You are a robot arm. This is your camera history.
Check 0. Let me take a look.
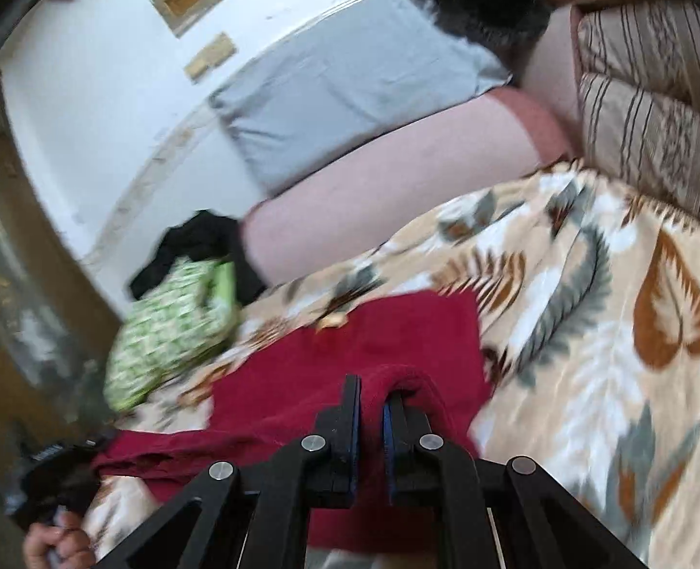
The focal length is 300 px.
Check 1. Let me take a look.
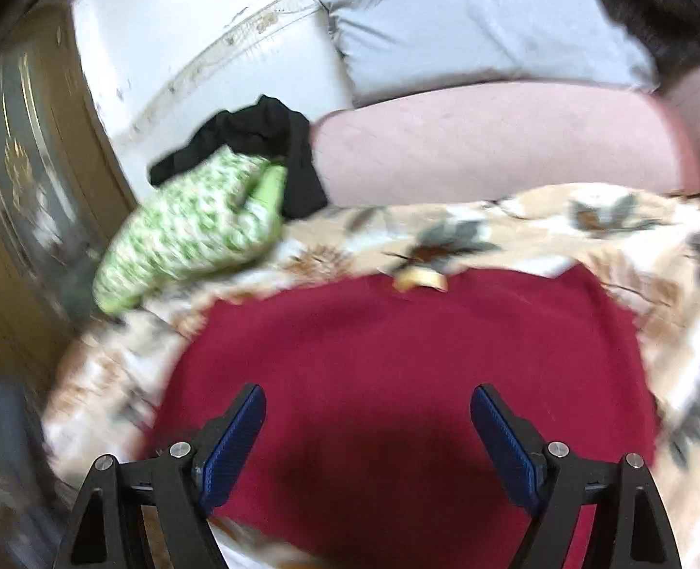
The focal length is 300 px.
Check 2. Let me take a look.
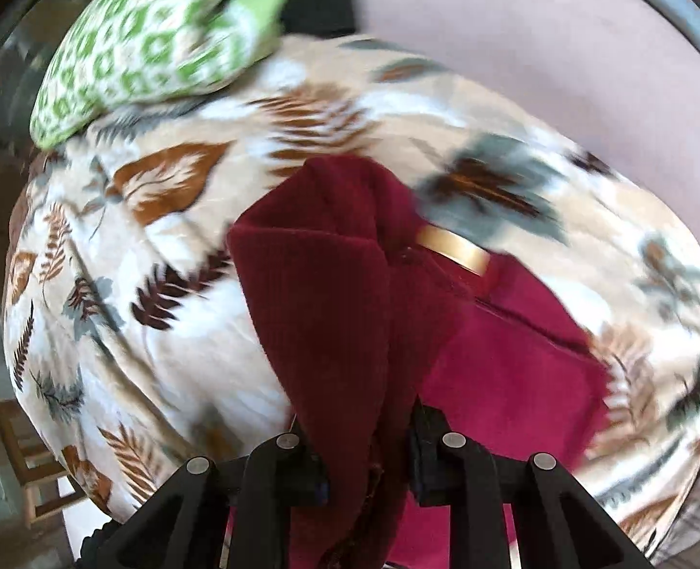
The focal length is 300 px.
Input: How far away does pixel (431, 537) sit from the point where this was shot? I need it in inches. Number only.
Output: 6.2
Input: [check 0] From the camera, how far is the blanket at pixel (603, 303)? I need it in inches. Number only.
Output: 8.4
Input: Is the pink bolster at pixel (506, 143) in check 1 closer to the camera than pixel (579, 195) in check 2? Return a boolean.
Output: false
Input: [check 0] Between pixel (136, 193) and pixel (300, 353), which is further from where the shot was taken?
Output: pixel (136, 193)
